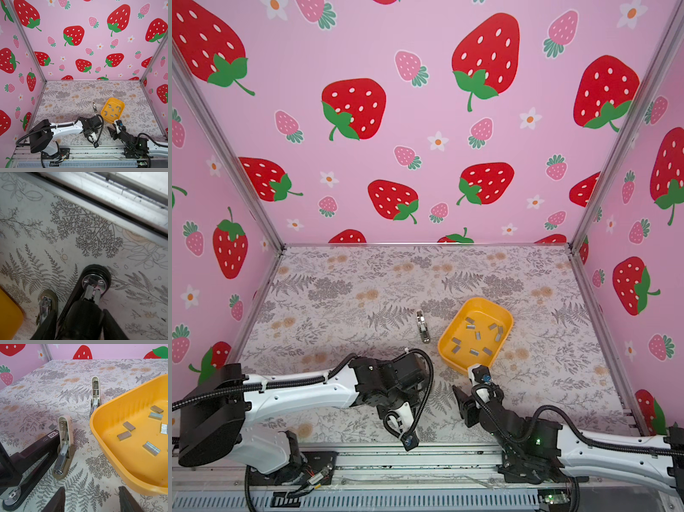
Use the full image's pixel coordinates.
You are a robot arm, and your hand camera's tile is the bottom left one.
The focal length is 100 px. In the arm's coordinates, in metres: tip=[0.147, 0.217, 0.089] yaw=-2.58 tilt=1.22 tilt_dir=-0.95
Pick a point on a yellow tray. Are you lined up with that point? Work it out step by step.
Yellow tray: pixel (138, 396)
Where the gripper would land if it went straight down: (101, 509)
Gap right in the picture ≈ 0.101 m
Gap up in the picture ≈ 0.183 m
Picture right, in the arm's axes = (cos(yaw), sin(yaw)) = (cos(-2.58), sin(-2.58)) = (-0.846, -0.533)
Picture up, in the arm's axes = (-sin(yaw), cos(yaw)) = (0.533, -0.846)
Move = gap right × picture right + gap up × picture up = 0.101 × (-0.846, -0.533) + 0.183 × (0.533, -0.846) = (0.012, -0.209) m
Goal = tip + move = (0.147, 0.217) + (0.012, -0.209) = (0.159, 0.008) m
Length of the move = √(0.012² + (-0.209)²) = 0.209 m
Lined up (within 0.02 m)? 0.209 ≥ 0.02, so no
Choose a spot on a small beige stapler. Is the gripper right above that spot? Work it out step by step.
Small beige stapler: pixel (64, 446)
Where the gripper would land if it went straight down: (101, 509)
Gap right in the picture ≈ -0.067 m
Gap up in the picture ≈ 0.099 m
Picture right, in the arm's axes = (cos(yaw), sin(yaw)) = (cos(-2.58), sin(-2.58)) = (-0.846, -0.533)
Picture up, in the arm's axes = (-sin(yaw), cos(yaw)) = (0.533, -0.846)
Move = gap right × picture right + gap up × picture up = -0.067 × (-0.846, -0.533) + 0.099 × (0.533, -0.846) = (0.109, -0.048) m
Goal = tip + move = (0.147, 0.217) + (0.109, -0.048) = (0.256, 0.169) m
Length of the move = √(0.109² + (-0.048)²) = 0.119 m
Lined up (within 0.02 m)? 0.119 ≥ 0.02, so no
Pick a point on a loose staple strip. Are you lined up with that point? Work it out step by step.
Loose staple strip: pixel (52, 426)
Where the gripper would land if it went straight down: (101, 509)
Gap right in the picture ≈ -0.124 m
Gap up in the picture ≈ 0.184 m
Picture right, in the arm's axes = (cos(yaw), sin(yaw)) = (cos(-2.58), sin(-2.58)) = (-0.846, -0.533)
Picture up, in the arm's axes = (-sin(yaw), cos(yaw)) = (0.533, -0.846)
Move = gap right × picture right + gap up × picture up = -0.124 × (-0.846, -0.533) + 0.184 × (0.533, -0.846) = (0.203, -0.090) m
Goal = tip + move = (0.147, 0.217) + (0.203, -0.090) = (0.350, 0.127) m
Length of the move = √(0.203² + (-0.090)²) = 0.222 m
Lined up (within 0.02 m)? 0.222 ≥ 0.02, so no
